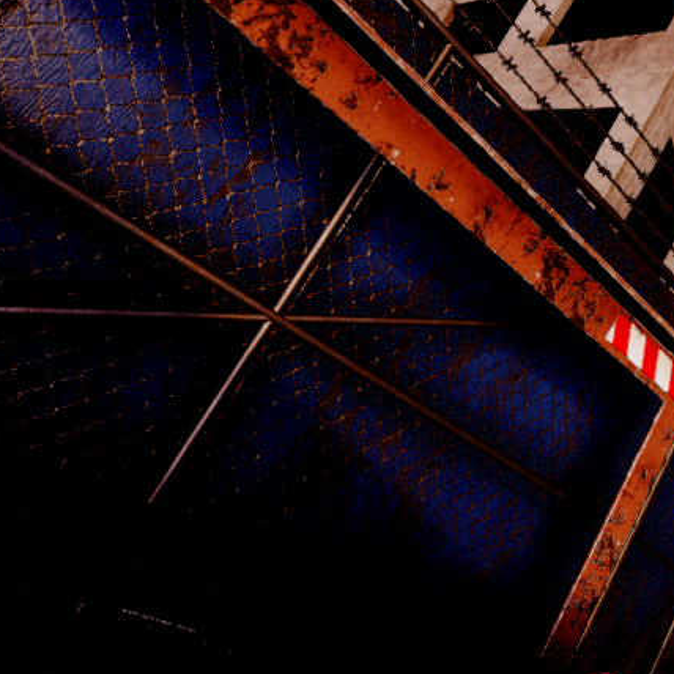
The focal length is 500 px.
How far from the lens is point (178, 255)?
147 cm

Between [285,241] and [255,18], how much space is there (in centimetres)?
65

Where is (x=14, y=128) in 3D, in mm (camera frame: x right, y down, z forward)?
(-828, -548, 1388)

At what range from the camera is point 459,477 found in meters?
1.99

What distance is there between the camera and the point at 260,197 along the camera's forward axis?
63.4 inches

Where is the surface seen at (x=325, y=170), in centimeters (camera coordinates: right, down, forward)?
(-3, -55, 163)

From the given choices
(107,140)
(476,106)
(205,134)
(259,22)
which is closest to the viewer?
(259,22)

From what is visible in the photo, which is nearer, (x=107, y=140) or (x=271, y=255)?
(x=107, y=140)

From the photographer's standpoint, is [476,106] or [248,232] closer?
[248,232]

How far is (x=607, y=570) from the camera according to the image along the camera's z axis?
188 cm

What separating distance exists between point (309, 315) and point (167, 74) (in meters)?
0.81

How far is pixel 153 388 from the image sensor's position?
1.60 metres

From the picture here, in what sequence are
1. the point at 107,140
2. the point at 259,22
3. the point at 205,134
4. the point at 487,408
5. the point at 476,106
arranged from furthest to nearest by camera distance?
the point at 487,408
the point at 476,106
the point at 205,134
the point at 107,140
the point at 259,22

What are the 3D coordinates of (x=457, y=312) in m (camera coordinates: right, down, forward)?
(0.47, -0.10, 1.91)

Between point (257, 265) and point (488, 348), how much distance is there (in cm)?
97

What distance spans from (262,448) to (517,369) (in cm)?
107

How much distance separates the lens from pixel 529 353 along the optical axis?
2.06m

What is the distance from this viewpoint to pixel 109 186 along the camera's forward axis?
148cm

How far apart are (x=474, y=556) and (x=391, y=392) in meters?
0.86

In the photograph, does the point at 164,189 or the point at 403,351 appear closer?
the point at 164,189

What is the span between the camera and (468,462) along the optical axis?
2.00 m

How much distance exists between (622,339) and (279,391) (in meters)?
1.24

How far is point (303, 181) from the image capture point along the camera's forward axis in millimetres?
1645
